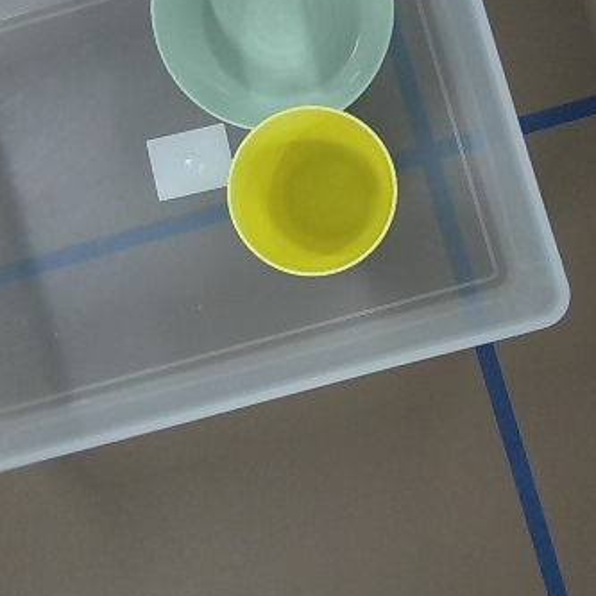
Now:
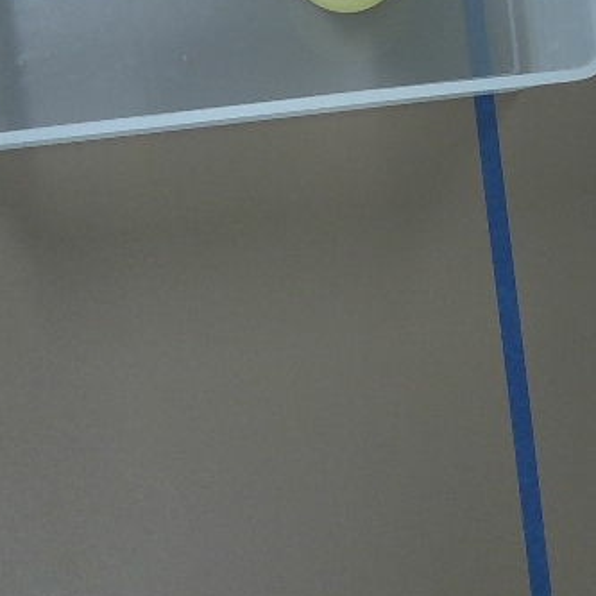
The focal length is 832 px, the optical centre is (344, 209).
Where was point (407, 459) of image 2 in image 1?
out of view
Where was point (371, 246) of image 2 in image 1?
[392, 450]
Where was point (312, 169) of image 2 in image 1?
[328, 389]
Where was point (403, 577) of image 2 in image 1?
out of view
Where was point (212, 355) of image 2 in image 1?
[265, 570]
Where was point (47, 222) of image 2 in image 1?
[101, 472]
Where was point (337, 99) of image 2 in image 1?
[337, 373]
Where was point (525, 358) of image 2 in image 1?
[548, 532]
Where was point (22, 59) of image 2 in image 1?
[58, 331]
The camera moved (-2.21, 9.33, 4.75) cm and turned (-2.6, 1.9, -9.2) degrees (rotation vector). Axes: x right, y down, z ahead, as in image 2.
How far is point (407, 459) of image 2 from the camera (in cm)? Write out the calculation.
In image 1: out of view, so can't triangulate
Estimated depth ≈ 41.1 cm
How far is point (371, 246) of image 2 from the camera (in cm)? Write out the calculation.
In image 1: (392, 450)
Lens distortion: small
Without the rotation = (392, 450) rotated by (2.6, -1.9, 9.2) degrees = (328, 412)
Disparity in y = 412 − 246 = 166 px
Pixels from centre = 412 − 209 = 203 px
Depth = (focal length × move down − pixels from centre × move ahead) ÷ disparity = (832 × 9.33 − 203 × 4.75) ÷ 166 = (7762.56 − 964.25) ÷ 166 = 6798.31 ÷ 166 = 41.0 cm
